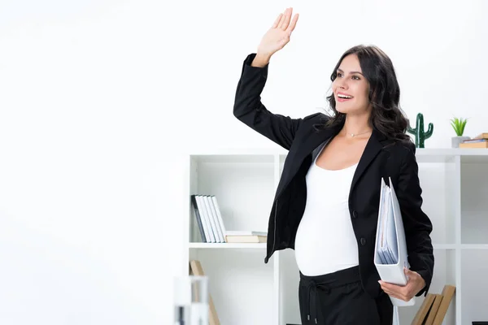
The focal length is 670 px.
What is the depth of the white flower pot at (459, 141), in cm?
321.3
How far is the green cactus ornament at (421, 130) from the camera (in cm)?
315.2
